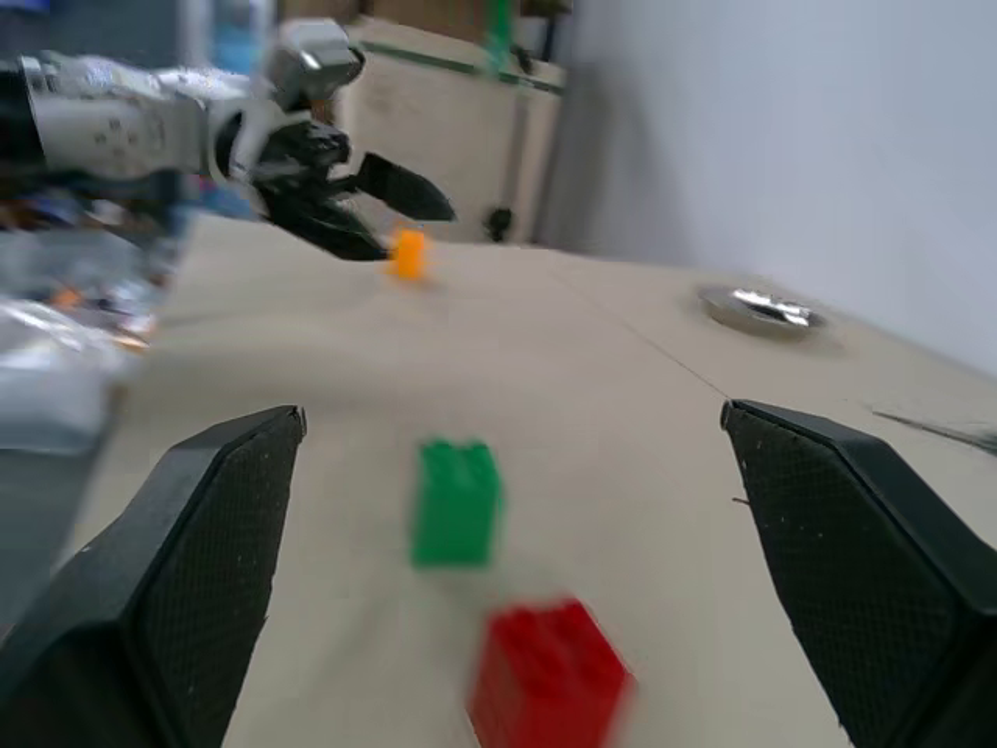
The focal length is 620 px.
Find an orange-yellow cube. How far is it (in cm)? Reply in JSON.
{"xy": [408, 253], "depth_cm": 58.0}
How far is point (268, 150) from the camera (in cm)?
35.0
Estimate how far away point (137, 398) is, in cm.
33.3
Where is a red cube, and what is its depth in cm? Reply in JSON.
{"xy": [549, 672], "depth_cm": 15.6}
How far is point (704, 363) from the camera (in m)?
0.537
